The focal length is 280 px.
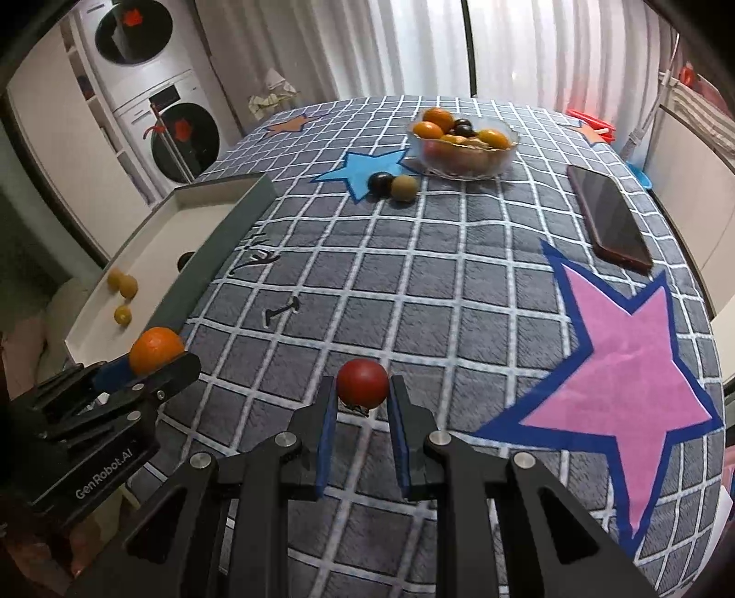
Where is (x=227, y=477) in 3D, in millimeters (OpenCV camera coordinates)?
(-37, 44, 62)

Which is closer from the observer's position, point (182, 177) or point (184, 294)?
point (184, 294)

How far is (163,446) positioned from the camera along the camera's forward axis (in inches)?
6.09

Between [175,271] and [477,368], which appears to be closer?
[477,368]

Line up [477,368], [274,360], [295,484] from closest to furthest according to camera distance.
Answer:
[295,484], [477,368], [274,360]

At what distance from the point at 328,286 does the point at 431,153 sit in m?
0.167

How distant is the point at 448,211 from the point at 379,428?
0.190 metres

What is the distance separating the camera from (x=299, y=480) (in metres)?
0.063

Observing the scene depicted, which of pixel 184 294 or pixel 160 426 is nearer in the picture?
pixel 160 426

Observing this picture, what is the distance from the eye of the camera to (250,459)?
6.4 cm

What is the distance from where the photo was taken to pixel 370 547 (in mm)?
107

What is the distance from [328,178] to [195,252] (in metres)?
0.173

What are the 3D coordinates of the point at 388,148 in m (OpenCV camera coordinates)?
(0.037, -0.221, 0.329)

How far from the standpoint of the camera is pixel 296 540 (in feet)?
0.373

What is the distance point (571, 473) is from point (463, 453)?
10.8cm

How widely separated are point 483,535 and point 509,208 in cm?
25.7

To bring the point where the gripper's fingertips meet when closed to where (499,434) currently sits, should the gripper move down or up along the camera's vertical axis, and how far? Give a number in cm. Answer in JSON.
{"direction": "down", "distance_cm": 2.8}

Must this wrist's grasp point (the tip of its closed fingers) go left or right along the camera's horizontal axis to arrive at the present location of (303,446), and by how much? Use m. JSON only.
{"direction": "left", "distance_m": 0.018}

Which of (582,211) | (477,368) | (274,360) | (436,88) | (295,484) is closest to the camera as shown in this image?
(295,484)

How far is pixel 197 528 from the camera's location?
0.041m

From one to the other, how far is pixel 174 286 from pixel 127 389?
12.4 cm

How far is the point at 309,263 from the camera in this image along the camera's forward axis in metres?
0.226

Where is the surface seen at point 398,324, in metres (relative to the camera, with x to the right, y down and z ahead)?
(0.024, 0.006, 0.180)

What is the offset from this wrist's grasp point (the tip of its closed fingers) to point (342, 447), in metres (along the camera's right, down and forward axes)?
(-0.011, 0.036, 0.013)

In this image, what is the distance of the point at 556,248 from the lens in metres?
0.186

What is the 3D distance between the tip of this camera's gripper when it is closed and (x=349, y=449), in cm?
3.9

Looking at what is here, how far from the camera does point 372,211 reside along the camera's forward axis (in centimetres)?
24.9
